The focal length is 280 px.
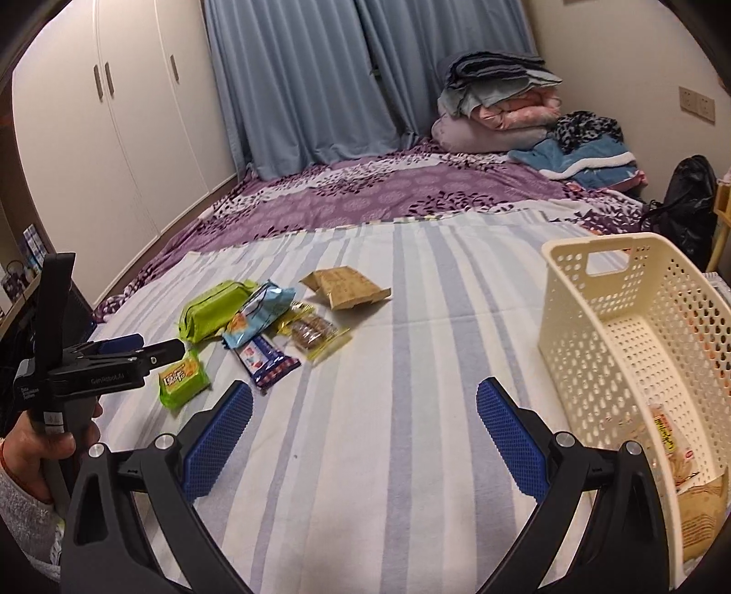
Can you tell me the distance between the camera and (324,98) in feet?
3.965

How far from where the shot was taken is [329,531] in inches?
6.01

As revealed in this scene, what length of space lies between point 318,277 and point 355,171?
1.020m

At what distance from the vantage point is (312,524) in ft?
0.518

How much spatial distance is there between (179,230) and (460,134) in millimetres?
1360

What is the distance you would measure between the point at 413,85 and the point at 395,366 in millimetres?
1533

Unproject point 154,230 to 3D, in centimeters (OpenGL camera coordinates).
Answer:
(-85.0, 28.7, -87.6)

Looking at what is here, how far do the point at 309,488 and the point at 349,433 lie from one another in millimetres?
60

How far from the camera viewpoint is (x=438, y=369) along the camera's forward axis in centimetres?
25.5

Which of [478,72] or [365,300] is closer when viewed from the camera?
[365,300]

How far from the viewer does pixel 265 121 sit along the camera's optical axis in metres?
1.269

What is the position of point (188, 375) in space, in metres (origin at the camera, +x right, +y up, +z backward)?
(-0.213, -0.090, -0.283)

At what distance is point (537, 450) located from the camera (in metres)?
0.063

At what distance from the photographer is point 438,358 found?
265 mm

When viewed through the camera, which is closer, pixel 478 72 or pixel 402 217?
pixel 402 217

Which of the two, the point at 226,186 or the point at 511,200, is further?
the point at 226,186

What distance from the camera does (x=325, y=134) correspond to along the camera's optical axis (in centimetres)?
135.4

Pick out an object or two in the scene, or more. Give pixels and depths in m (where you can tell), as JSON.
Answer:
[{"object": "black bag", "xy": [690, 201]}, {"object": "cream basket", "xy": [571, 315], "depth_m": 0.161}]
